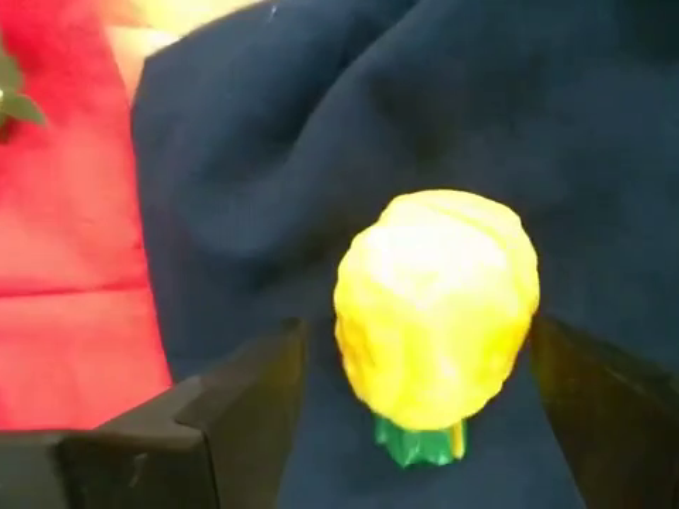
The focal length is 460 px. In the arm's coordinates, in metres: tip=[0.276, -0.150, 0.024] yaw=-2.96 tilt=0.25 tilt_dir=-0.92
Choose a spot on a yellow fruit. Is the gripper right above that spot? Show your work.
Yellow fruit: pixel (434, 306)
Going straight down, the gripper lands at: (424, 333)
Error right in the picture ≈ 0.002 m
Error up in the picture ≈ 0.009 m
Picture right, in the arm's axes = (cos(yaw), sin(yaw)) = (cos(-2.96), sin(-2.96)) = (-0.984, -0.181)
Picture up, in the arm's axes = (-sin(yaw), cos(yaw)) = (0.181, -0.984)
Move = error right * picture right + error up * picture up = 0.002 * (-0.984, -0.181) + 0.009 * (0.181, -0.984) = (0.000, -0.009) m
New position = tip + move = (0.276, -0.150) + (0.000, -0.009) = (0.276, -0.159) m
Length of the move = sqrt(0.000^2 + (-0.009)^2) = 0.009 m
Lined up (within 0.02 m)? 0.009 < 0.02, so yes
